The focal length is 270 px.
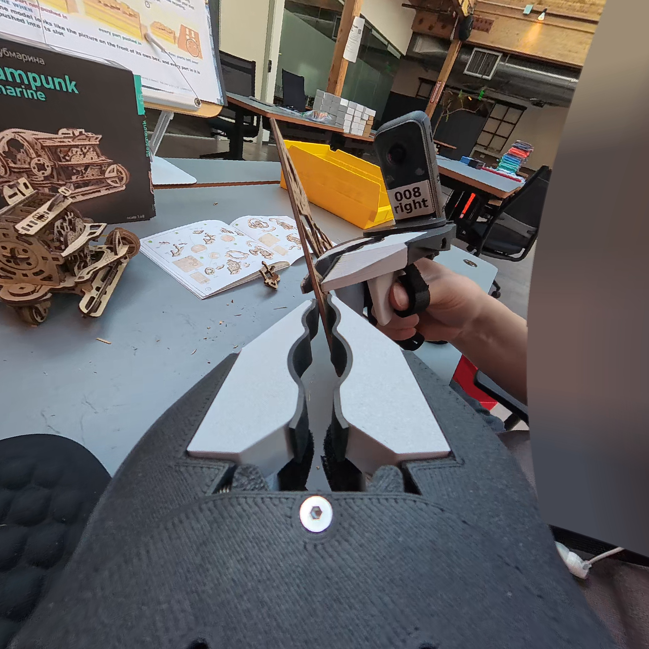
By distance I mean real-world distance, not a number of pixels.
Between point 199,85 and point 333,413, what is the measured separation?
25.29 inches

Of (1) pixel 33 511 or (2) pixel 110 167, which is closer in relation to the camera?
(1) pixel 33 511

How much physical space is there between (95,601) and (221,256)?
368 mm

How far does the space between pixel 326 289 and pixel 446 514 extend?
0.389 feet

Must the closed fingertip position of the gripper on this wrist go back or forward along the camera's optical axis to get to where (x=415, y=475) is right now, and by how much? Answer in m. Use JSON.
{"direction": "back", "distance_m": 0.093}

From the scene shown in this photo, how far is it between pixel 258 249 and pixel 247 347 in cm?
33.1

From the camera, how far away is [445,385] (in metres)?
0.082

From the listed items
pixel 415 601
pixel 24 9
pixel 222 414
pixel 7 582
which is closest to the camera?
pixel 415 601

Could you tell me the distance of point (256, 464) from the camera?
2.59 inches

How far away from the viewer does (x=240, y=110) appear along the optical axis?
7.344ft

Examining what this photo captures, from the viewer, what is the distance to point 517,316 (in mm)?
278

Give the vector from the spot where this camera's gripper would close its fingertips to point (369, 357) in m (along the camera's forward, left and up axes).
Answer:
(-0.060, -0.016, -0.026)

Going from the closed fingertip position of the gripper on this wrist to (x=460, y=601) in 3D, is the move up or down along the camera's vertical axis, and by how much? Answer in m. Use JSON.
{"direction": "down", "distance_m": 0.055}

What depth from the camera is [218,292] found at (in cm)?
32.4

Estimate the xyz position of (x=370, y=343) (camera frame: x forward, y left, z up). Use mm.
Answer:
(99, -17, -7)

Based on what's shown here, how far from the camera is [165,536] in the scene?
4.7cm

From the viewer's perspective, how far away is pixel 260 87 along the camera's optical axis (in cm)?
460.1

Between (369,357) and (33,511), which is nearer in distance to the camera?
(369,357)

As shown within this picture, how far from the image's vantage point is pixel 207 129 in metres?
3.789

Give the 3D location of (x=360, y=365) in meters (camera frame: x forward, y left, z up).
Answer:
(0.089, -0.012, -0.013)

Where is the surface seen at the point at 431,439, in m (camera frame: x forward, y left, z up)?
(0.067, -0.026, -0.028)

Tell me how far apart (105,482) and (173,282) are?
221 millimetres

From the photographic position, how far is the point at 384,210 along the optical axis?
2.050 feet

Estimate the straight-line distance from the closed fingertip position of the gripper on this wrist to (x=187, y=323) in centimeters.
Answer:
18.6

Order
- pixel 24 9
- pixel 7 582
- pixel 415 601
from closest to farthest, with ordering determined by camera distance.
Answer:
pixel 415 601, pixel 7 582, pixel 24 9

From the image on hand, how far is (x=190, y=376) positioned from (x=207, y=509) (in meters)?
0.205

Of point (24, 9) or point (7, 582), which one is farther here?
point (24, 9)
